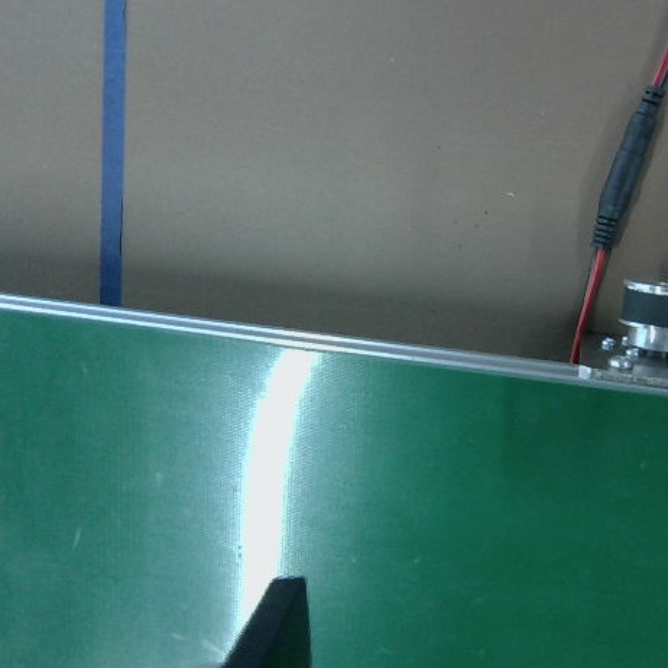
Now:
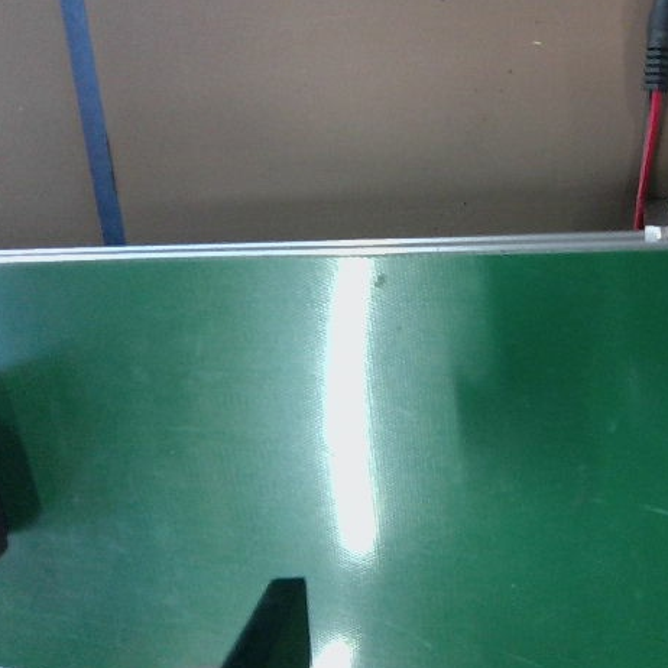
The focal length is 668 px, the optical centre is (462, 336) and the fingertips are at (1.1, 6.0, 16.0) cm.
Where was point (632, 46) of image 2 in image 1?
[586, 212]
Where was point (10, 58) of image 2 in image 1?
[45, 123]
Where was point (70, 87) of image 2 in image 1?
[97, 157]
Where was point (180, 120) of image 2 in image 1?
[193, 203]
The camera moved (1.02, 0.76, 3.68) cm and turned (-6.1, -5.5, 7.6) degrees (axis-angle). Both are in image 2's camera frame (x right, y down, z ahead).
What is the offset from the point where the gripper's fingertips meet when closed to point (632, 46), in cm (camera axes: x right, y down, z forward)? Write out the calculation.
Same point in image 1: (586, 212)
Lens distortion: small
Corrected for the turn = (586, 212) rotated by (6.1, 5.5, -7.6) degrees = (635, 113)
Shift in y = 113 - 46 = 67 px
Pixels from centre = 113 - 336 = -223 px
Depth = (focal length · move down - pixels from centre · move ahead) / shift = (668 · 0.76 - (-223) · 3.68) / 67 = (507.68 - (-820.64)) / 67 = 1328.32 / 67 = 19.8 cm
Right of the camera = (x - centre x) · depth / focal length = (632 - 462) · 19.8 / 668 = 5.0 cm
Down from the camera = (y - centre y) · depth / focal length = (46 - 336) · 19.8 / 668 = -8.6 cm
Offset = (right, down, depth) - fingertips = (5.0, -8.6, 19.8) - (1.1, 6.0, 16.0) = (3.9, -14.6, 3.8) cm
Between the fingers? no
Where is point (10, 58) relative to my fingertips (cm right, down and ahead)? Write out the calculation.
Same point in image 1: (45, 123)
Lens distortion: small
Corrected for the turn = (45, 123) rotated by (6.1, 5.5, -7.6) degrees = (89, 109)
Shift in x = 89 - 10 = 79 px
Pixels from centre = 89 - 462 = -373 px
Depth = (focal length · move right - pixels from centre · move ahead) / shift = (668 · 1.02 - (-373) · 3.68) / 79 = (681.36 - (-1372.64)) / 79 = 2054 / 79 = 26.0 cm
Right of the camera ≈ -17.8 cm
Down from the camera ≈ -10.9 cm
Offset = (right, down, depth) - fingertips = (-17.8, -10.9, 26.0) - (1.1, 6.0, 16.0) = (-18.9, -16.9, 10.0) cm
Between the fingers? no
